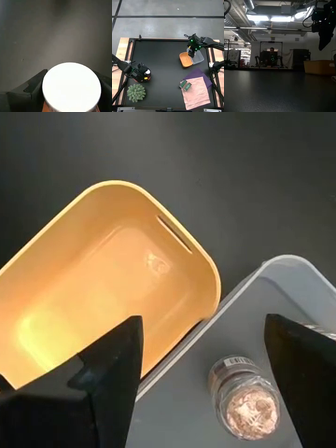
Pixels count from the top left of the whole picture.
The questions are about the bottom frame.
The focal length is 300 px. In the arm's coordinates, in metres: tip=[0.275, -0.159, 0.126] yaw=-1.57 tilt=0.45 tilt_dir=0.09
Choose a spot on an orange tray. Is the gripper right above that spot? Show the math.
Orange tray: pixel (90, 289)
Going straight down, the gripper lands at: (196, 322)
Gap right in the picture ≈ -0.082 m
Gap up in the picture ≈ 0.022 m
Picture right, in the arm's axes = (cos(yaw), sin(yaw)) = (cos(-1.57), sin(-1.57)) = (0.001, -1.000)
Picture up, in the arm's axes = (-sin(yaw), cos(yaw)) = (1.000, 0.001)
Move = gap right · picture right + gap up · picture up = -0.082 · (0.001, -1.000) + 0.022 · (1.000, 0.001) = (0.022, 0.082) m
Goal = tip + move = (0.275, -0.159) + (0.022, 0.082) = (0.297, -0.077) m
Distance to move = √(0.022² + 0.082²) = 0.085 m
Lined up (within 0.02 m)? 0.085 ≥ 0.02, so no
